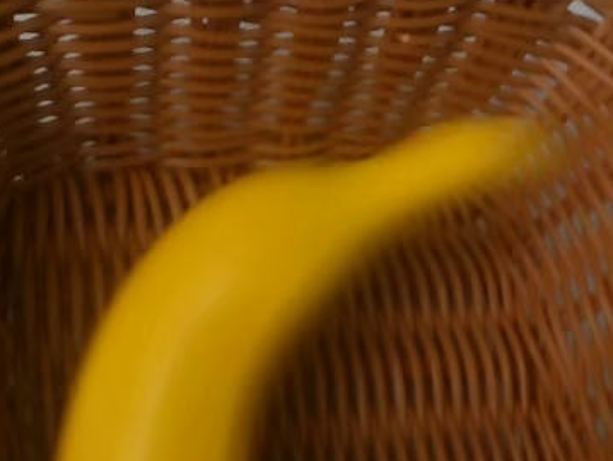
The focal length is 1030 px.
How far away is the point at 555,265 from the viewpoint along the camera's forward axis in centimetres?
26.0

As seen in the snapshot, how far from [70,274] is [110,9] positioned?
58 mm

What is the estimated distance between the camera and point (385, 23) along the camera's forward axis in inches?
9.13

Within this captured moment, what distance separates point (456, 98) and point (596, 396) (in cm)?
7.9

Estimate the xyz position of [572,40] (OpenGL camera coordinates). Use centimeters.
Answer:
(6.2, 4.4, -24.2)

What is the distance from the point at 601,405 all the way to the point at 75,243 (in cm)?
12.7

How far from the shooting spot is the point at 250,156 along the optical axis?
25.4cm

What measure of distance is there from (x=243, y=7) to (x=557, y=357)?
114 millimetres

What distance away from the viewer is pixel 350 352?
24.1cm

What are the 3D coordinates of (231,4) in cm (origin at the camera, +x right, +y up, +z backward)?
(-1.6, 4.8, -22.0)

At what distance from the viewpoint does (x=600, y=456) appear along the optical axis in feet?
0.793

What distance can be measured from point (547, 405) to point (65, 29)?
14.1cm

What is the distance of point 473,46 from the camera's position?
242 mm

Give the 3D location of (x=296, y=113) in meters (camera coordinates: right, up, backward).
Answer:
(-0.002, 0.028, -0.249)

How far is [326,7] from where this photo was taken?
0.736ft

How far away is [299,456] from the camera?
0.226 m

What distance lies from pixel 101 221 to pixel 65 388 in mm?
40

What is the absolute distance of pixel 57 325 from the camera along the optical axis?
0.730 feet
